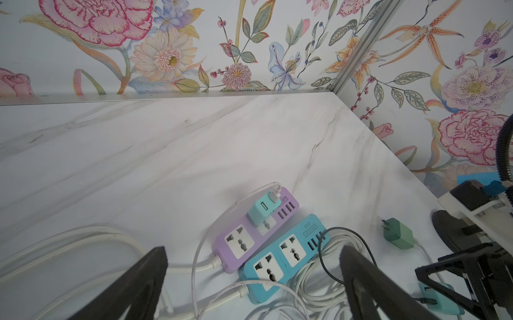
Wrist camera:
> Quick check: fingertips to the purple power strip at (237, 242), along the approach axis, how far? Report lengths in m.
~0.114 m
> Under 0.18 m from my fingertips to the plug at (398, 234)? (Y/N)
N
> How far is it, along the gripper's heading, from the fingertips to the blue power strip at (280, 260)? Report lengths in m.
~0.103 m
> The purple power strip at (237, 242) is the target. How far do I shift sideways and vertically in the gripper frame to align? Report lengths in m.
Left by 0.023 m / down by 0.130 m
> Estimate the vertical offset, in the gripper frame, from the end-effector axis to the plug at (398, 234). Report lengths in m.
Down by 0.204 m
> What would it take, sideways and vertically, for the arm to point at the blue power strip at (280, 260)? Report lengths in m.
Right by 0.038 m / down by 0.153 m
